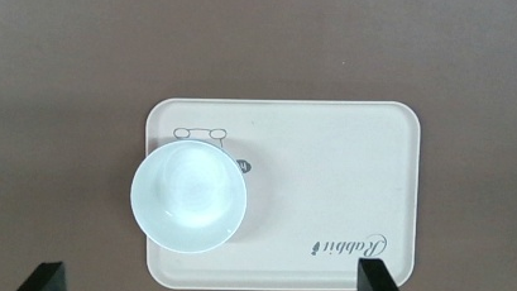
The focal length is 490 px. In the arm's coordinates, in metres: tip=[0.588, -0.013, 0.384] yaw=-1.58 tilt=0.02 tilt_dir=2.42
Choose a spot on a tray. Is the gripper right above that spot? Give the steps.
Tray: pixel (330, 167)
Going straight down, the gripper lands at: (240, 104)
Error right in the picture ≈ 0.102 m
Error up in the picture ≈ -0.074 m
Picture right, in the arm's axes = (cos(yaw), sin(yaw)) = (cos(-1.58), sin(-1.58)) = (-0.009, -1.000)
Picture up, in the arm's axes = (-sin(yaw), cos(yaw)) = (1.000, -0.009)
Move = error right × picture right + error up × picture up = 0.102 × (-0.009, -1.000) + (-0.074) × (1.000, -0.009) = (-0.075, -0.101) m
New position = tip + move = (0.588, -0.013) + (-0.075, -0.101) = (0.513, -0.114) m
Length of the move = √((-0.075)² + (-0.101)²) = 0.126 m
Lined up (within 0.02 m)? 0.126 ≥ 0.02, so no
